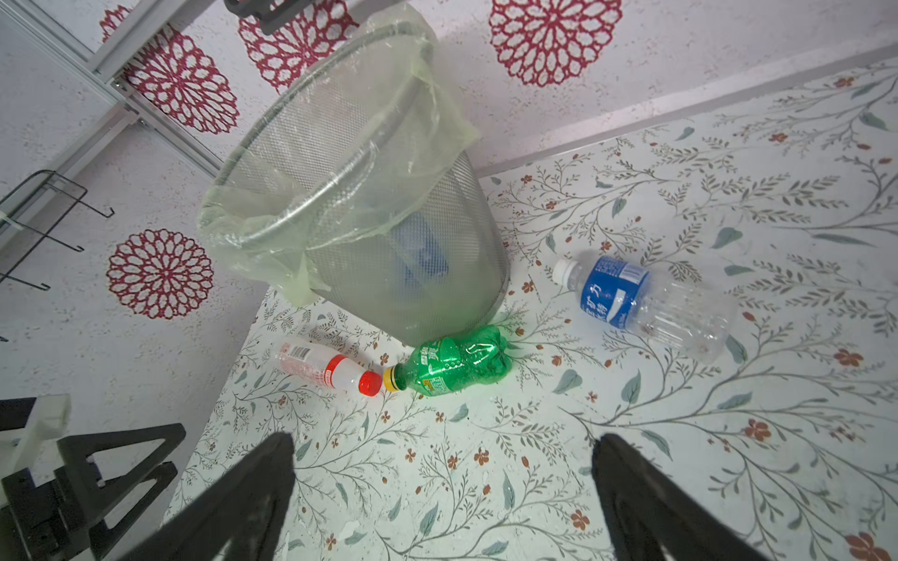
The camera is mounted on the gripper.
Prompt: Please identify which of the yellow cap and the green bottle near (450,363) is closest to the gripper fingertips.
Response: The green bottle

Prompt: how far ahead of the gripper tips is the white-capped bottle near (669,310) along its axis
Response: 22.0 cm

Prompt: Is the white-capped bottle near (669,310) on the gripper's right or left side?
Response: Right

